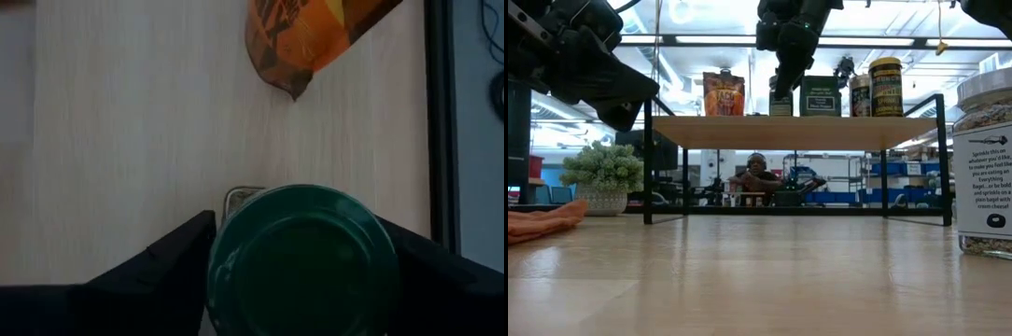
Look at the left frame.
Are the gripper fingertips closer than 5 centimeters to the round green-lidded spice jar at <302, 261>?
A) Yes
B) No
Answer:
A
